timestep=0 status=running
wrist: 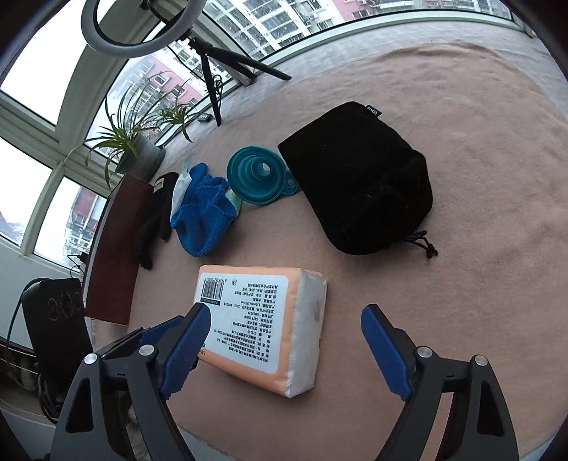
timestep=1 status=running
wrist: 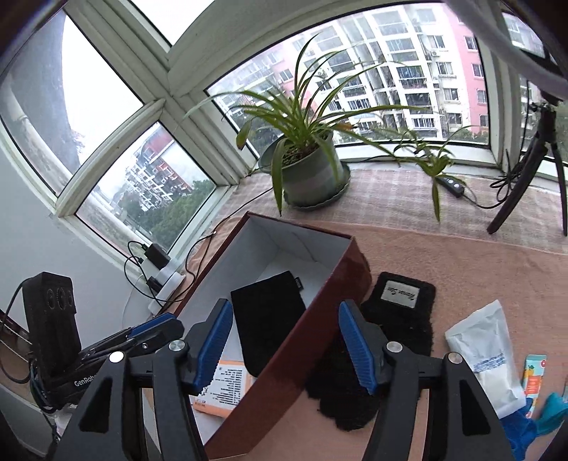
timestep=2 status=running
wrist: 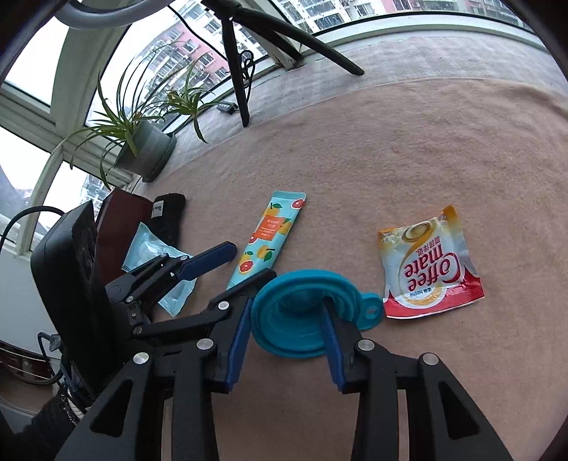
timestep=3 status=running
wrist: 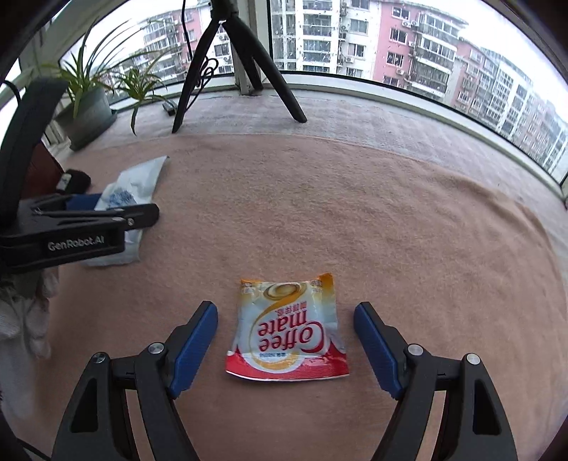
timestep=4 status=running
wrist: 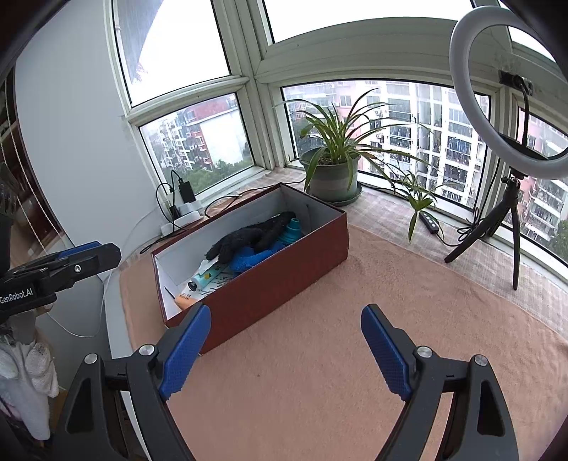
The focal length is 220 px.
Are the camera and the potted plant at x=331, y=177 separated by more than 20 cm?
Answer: Yep.
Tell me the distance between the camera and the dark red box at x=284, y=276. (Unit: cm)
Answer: About 31.6 cm.
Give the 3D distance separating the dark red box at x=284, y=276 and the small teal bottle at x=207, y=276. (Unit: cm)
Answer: About 12.8 cm.
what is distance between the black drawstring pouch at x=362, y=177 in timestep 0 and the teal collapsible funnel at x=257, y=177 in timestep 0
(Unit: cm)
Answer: About 12.0 cm.
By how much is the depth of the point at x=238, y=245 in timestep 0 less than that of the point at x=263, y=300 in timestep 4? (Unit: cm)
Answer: 8.1 cm.
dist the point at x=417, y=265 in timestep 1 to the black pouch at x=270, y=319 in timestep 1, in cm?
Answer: About 21.4 cm.
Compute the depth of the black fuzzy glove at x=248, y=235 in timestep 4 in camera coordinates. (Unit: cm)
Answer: About 34.9 cm.
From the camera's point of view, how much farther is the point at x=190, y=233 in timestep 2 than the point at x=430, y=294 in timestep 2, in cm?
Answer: About 15.9 cm.
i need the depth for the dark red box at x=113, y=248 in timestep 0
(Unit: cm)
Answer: About 34.0 cm.
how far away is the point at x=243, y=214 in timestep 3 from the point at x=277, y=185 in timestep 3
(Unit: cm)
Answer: About 3.9 cm.
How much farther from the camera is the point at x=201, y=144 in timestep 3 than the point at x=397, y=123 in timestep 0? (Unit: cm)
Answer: 4.2 cm.
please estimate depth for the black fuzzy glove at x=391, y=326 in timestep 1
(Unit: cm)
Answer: About 20.9 cm.
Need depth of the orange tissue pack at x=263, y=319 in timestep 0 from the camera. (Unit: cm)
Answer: About 13.2 cm.
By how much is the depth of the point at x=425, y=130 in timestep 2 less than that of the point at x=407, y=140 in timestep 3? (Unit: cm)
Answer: 9.1 cm.
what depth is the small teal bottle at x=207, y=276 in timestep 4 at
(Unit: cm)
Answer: About 34.2 cm.
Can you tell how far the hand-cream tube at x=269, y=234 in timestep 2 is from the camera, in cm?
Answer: About 17.7 cm.
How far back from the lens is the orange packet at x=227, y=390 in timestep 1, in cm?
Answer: About 23.1 cm.
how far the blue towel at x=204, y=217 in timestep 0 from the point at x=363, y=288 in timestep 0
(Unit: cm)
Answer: About 17.5 cm.
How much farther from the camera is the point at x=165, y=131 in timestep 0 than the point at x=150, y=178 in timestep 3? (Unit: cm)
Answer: 42.2 cm.
